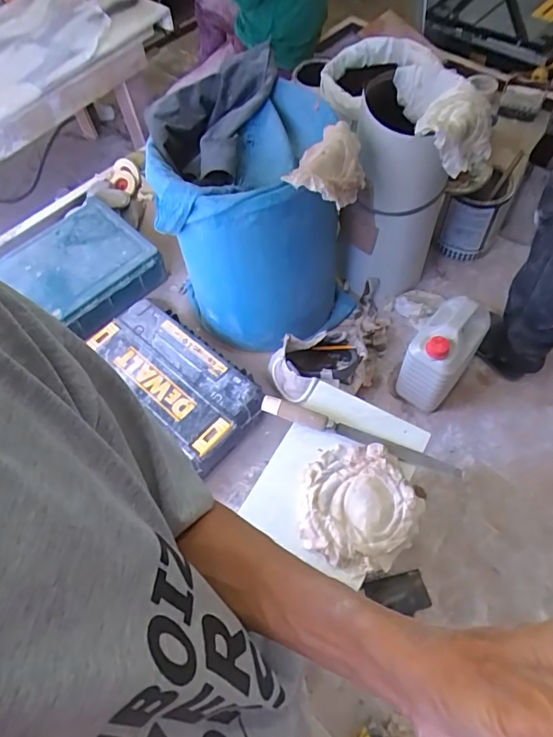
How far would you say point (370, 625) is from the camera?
258 mm

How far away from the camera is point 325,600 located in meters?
0.282

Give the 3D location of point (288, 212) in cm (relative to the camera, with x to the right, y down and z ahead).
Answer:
(2.1, -28.4, 87.2)

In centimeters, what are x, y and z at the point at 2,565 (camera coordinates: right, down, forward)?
(-10.2, 7.3, 17.9)

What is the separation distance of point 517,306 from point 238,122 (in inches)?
27.75

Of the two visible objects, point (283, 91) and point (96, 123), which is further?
point (96, 123)

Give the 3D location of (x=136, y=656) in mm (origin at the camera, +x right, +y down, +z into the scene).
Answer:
(-64, 132, 220)

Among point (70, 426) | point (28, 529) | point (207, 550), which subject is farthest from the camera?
point (207, 550)

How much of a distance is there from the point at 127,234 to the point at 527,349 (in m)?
1.076

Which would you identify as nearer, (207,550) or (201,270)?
(207,550)

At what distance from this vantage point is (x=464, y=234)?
4.330ft

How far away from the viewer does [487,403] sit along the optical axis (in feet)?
3.737

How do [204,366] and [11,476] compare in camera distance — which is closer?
[11,476]

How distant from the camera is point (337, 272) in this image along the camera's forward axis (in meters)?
1.256

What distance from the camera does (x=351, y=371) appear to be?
1074 millimetres

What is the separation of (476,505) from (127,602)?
0.954 meters

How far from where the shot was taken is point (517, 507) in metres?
1.010

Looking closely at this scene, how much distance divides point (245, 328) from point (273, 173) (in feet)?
1.163

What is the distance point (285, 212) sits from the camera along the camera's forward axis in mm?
874

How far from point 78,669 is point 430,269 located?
1.326 metres

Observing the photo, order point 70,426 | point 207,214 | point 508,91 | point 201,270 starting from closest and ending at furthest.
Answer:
point 70,426 → point 207,214 → point 201,270 → point 508,91

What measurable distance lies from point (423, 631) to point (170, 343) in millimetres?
967

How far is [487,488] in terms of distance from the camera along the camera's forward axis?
103.9 centimetres
